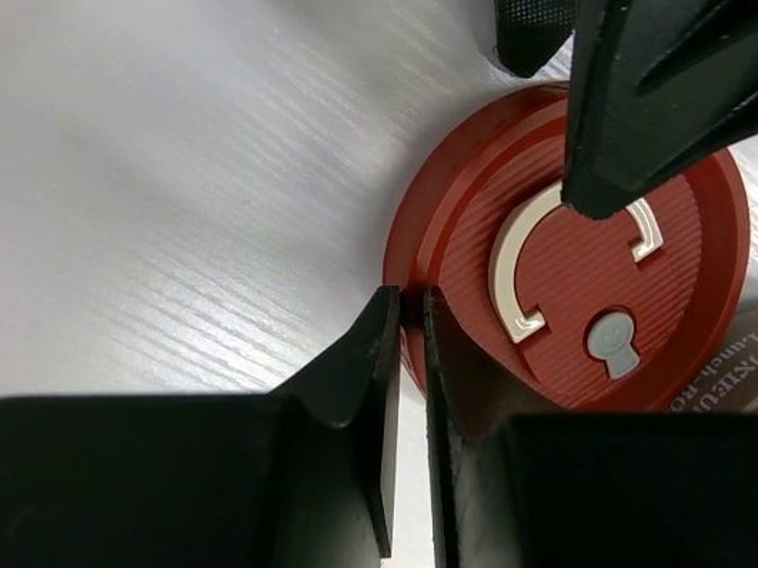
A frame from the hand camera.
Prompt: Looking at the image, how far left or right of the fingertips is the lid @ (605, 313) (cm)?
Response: To line the gripper up with the lid @ (605, 313), it needs to move 6.1 cm to the right.

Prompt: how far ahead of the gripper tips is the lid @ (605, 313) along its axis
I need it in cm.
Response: Counting only the direction the gripper points, the lid @ (605, 313) is ahead of the jaw tips by 1.0 cm.

